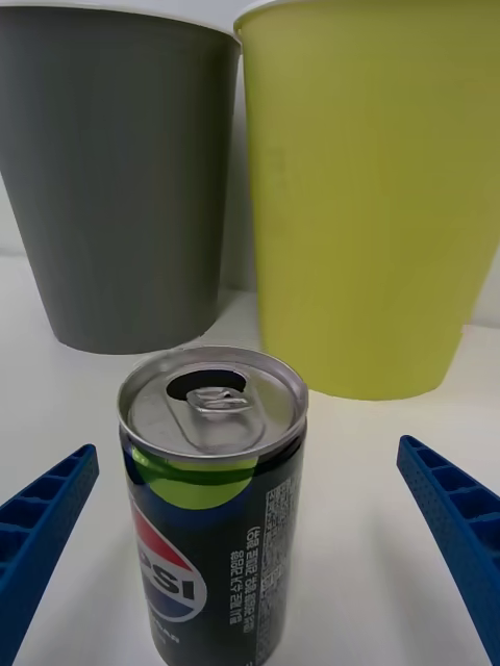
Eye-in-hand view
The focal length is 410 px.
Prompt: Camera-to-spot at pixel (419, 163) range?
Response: about 20.8 cm

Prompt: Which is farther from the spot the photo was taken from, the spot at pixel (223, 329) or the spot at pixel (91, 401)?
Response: the spot at pixel (223, 329)

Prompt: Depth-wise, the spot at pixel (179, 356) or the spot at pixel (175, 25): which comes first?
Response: the spot at pixel (179, 356)

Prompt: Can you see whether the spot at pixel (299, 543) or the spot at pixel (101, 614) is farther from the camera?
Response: the spot at pixel (299, 543)

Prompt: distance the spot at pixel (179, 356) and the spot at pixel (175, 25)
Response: about 21.7 cm

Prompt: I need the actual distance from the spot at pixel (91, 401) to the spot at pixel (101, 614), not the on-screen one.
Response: about 15.0 cm

